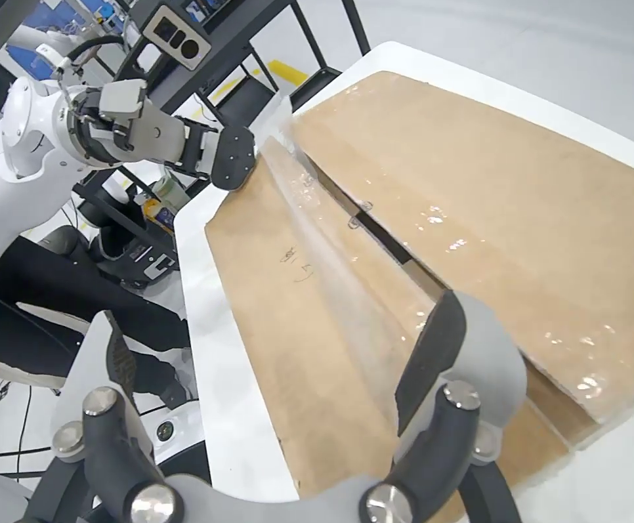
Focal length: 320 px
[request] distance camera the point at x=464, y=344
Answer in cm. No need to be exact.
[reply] 8
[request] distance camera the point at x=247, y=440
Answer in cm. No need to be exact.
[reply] 36
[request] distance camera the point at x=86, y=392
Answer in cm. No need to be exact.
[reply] 8
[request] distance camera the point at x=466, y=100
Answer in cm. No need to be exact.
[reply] 24
